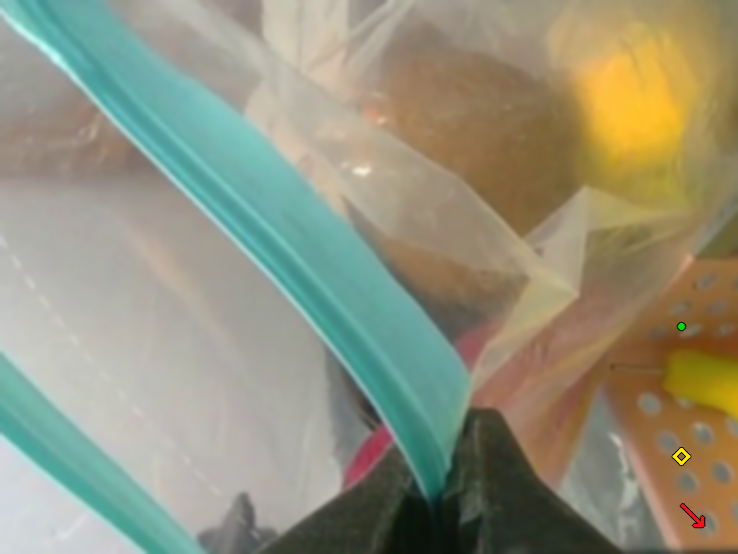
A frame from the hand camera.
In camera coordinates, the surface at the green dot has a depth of 29.2 cm.
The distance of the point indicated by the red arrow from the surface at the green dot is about 6.6 cm.
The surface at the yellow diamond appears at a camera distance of 28.8 cm.
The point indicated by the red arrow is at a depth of 27.6 cm.
